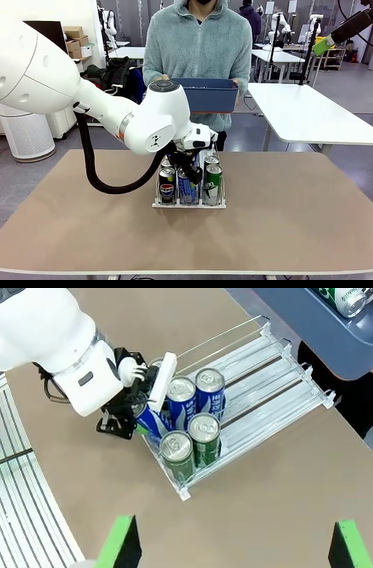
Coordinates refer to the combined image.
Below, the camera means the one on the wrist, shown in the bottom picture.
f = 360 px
Input: When you look at this photo, can you tell me which of the two, the spot at pixel (141,468) or the spot at pixel (129,342), is positioned farther away from the camera that took it?
Output: The spot at pixel (129,342).
Input: Distance of the spot at pixel (295,401) from the lens? In m, please.
Output: 0.735 m.
Input: What is the direct line distance between the spot at pixel (129,342) and the spot at pixel (295,401)? In m, please.
Output: 0.407 m.
Input: how far away is the spot at pixel (129,472) from the camera in this shot
In m, please.
Output: 0.700 m.
Input: Which sits closer to the camera, the spot at pixel (362,470) or the spot at pixel (25,522), in this frame?
Output: The spot at pixel (362,470).
